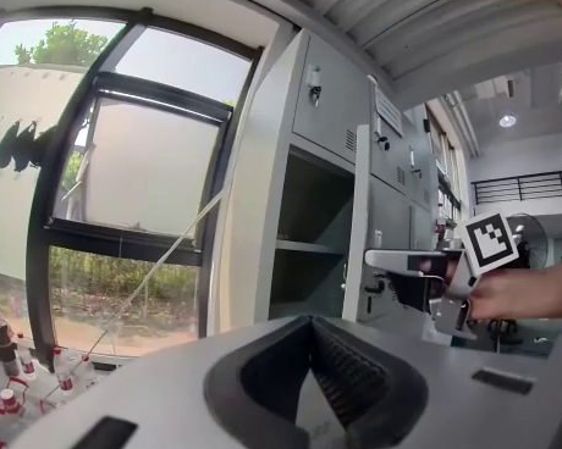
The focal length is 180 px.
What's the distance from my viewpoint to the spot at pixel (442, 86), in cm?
101.0 centimeters.
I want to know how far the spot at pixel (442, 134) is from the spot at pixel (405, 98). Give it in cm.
427.4 centimeters.
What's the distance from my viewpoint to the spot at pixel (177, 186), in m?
0.977 meters.
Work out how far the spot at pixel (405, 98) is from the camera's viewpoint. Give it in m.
1.320 meters.
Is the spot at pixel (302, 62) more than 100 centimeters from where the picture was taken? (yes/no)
No.
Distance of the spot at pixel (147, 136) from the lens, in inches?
35.4 inches.
